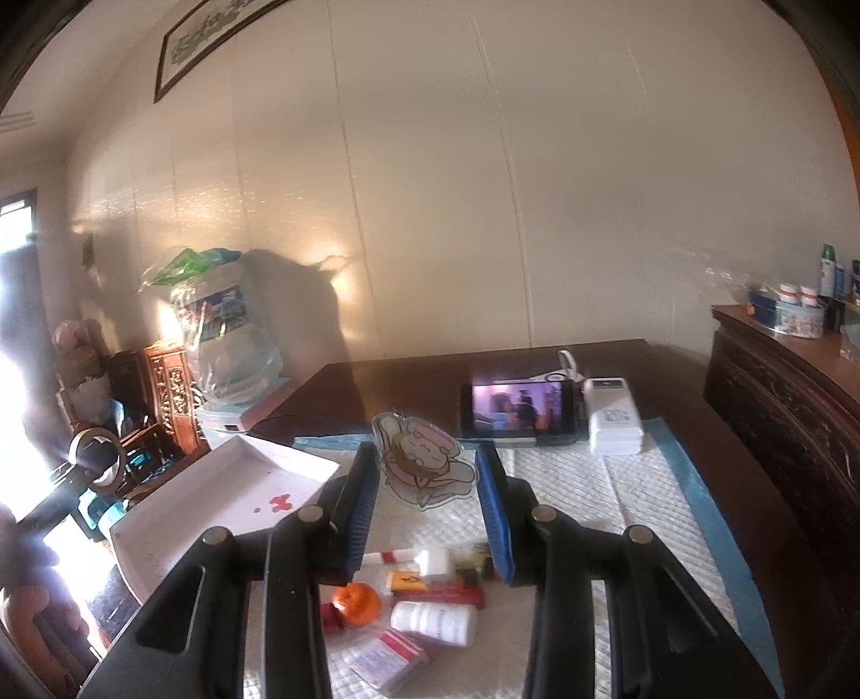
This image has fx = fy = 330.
Is the phone located at [517, 413] wider than 10 cm across?
Answer:
No
camera frame: the location of the phone located at [517, 413] relative to the white power bank located at [616, 433], as left/right, up/down, forward/back distances? I need it in centimetres.
Answer:
left 11.1, up 1.9, forward 7.1
